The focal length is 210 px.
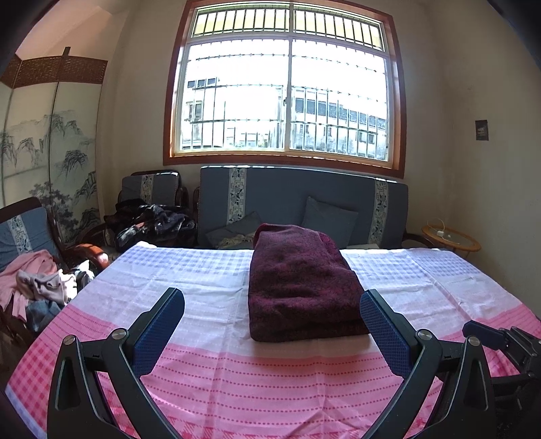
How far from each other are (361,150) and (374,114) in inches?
15.63

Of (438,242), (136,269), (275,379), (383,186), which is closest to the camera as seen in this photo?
(275,379)

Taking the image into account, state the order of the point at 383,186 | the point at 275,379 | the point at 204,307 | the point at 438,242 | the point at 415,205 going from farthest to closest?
the point at 415,205 > the point at 383,186 > the point at 438,242 > the point at 204,307 > the point at 275,379

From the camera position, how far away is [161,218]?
0.977 metres

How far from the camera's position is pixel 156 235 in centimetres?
90.8

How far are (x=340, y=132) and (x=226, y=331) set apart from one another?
5.837 feet

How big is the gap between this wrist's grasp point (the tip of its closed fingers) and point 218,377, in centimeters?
23.1

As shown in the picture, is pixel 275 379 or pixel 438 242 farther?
pixel 438 242

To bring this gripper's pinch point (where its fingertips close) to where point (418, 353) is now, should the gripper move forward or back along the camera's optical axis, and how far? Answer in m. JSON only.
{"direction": "back", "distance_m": 0.075}

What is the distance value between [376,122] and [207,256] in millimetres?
1854

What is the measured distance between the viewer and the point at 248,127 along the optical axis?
162.7cm

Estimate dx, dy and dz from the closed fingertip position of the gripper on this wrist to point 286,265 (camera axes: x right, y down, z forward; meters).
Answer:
(0.029, 0.038, 0.277)

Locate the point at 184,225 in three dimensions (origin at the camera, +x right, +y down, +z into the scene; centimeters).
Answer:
(-47.1, -1.5, 105.5)

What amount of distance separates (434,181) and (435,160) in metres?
0.201

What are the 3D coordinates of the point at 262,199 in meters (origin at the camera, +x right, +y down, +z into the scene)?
(-0.059, -0.194, 1.398)

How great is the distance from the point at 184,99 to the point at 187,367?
1971 mm

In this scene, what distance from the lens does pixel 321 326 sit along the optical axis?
0.330 metres

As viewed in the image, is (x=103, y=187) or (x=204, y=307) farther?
(x=103, y=187)

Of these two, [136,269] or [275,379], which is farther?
[136,269]

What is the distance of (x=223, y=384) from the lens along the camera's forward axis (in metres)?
0.233

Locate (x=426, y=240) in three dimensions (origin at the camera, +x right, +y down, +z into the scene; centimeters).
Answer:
(106.1, 8.5, 114.5)

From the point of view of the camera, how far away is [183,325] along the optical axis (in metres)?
0.340

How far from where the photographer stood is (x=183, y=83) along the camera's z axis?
4.620ft

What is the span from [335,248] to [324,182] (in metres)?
0.972

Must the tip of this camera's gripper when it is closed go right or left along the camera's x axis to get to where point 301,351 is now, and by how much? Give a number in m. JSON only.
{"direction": "right", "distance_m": 0.050}

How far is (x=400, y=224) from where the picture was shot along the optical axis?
1.382 meters

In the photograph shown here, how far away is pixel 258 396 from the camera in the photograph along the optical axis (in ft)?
0.719
